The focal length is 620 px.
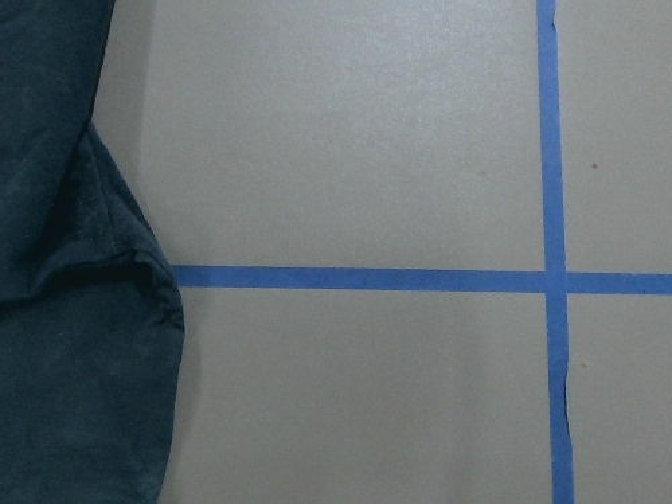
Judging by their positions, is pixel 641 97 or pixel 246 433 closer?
pixel 246 433

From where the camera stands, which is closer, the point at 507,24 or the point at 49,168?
the point at 49,168

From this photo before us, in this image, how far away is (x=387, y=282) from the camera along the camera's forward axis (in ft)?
0.945

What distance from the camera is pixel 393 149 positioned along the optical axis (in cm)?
29.8

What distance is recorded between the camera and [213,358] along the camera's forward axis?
28.0 cm

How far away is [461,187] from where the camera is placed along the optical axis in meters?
0.296

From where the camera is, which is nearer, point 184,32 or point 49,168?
point 49,168

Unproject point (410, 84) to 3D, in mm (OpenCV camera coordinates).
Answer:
(36, -82, 303)

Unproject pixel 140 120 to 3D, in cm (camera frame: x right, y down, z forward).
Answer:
(-9.4, -6.3, 29.7)

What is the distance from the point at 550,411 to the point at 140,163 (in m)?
0.222

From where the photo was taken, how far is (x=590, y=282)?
29.1 centimetres

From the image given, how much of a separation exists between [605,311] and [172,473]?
20.9cm

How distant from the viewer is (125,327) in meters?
0.277

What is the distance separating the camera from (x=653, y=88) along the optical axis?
0.307 m

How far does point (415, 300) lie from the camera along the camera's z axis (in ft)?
0.943

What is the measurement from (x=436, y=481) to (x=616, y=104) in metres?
0.200

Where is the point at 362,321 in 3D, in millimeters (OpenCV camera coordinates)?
(12, 32, 285)

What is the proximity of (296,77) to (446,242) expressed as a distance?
0.355ft

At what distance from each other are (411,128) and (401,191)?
1.26 inches

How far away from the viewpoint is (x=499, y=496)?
0.275 m

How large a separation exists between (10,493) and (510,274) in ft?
0.786
